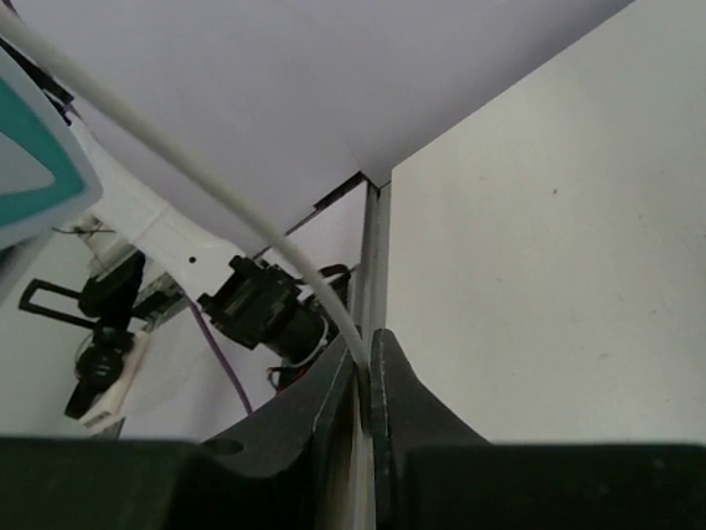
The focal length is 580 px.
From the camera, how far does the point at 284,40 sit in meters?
0.749

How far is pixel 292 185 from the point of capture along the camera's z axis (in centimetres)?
89.4

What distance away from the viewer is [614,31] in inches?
25.17

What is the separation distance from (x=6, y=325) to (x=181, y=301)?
1.759 meters

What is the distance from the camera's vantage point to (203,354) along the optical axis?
2.892 feet

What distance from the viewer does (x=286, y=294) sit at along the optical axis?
1.927 ft

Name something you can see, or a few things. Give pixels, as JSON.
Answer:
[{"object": "thin white cord", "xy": [187, 162]}]

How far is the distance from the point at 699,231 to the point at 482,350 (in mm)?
188

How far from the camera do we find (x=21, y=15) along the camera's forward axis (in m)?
0.749

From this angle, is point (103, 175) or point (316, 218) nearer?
point (103, 175)

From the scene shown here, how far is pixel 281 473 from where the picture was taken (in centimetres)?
4.3

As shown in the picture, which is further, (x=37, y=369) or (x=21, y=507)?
(x=37, y=369)

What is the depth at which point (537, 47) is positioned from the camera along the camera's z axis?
72.8 centimetres

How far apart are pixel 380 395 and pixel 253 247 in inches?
35.06

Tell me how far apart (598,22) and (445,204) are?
31.0cm

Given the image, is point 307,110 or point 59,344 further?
point 59,344

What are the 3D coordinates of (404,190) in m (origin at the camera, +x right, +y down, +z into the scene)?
(0.068, -0.098, 0.757)

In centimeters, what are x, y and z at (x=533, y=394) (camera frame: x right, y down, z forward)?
(13.2, 9.4, 40.9)
